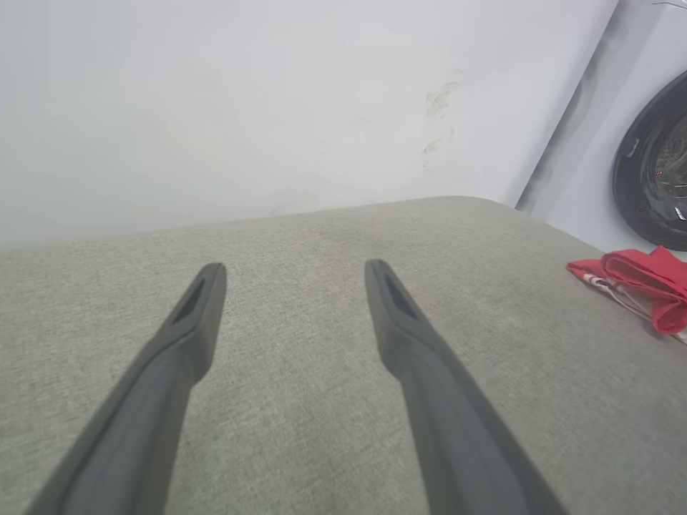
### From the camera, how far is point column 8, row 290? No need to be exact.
Roughly 20 centimeters from the viewpoint.

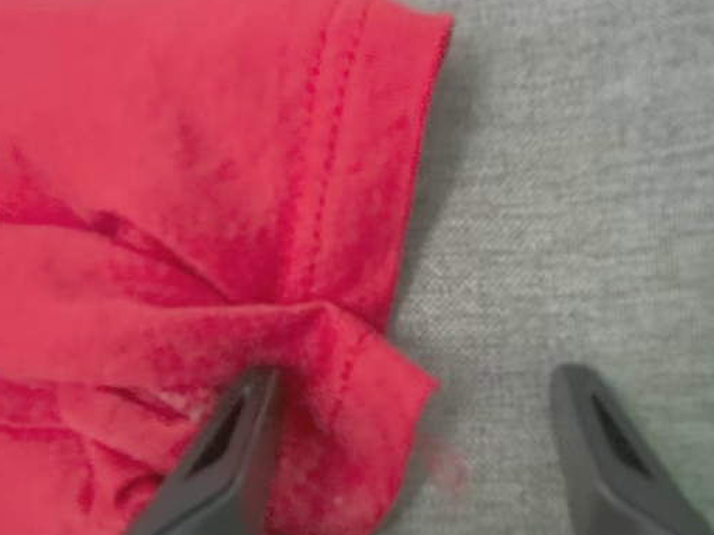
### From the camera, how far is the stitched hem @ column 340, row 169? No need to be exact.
Roughly 10 centimeters from the viewpoint.

